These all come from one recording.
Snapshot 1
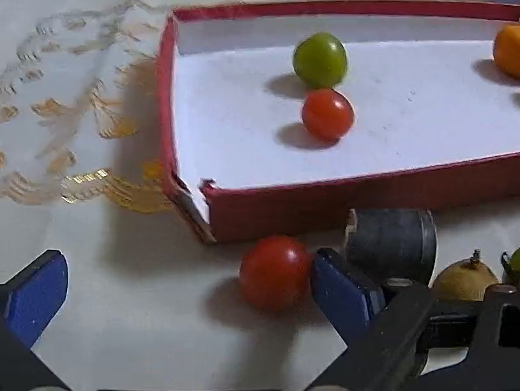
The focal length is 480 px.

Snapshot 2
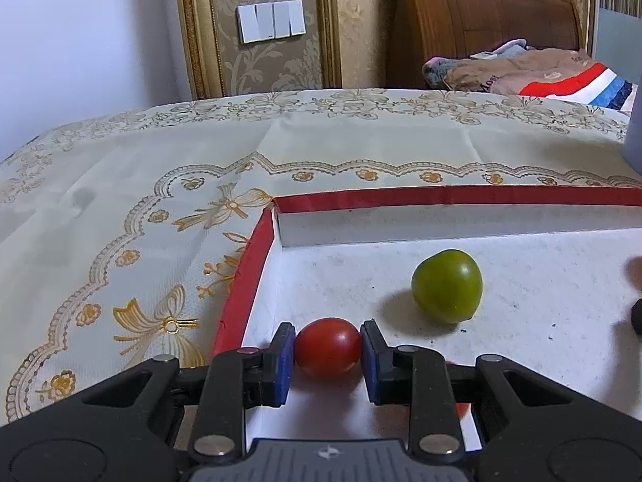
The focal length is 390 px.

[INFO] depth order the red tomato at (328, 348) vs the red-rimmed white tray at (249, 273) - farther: red-rimmed white tray
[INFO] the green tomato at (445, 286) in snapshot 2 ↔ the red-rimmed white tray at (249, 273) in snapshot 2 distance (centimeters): 9.0
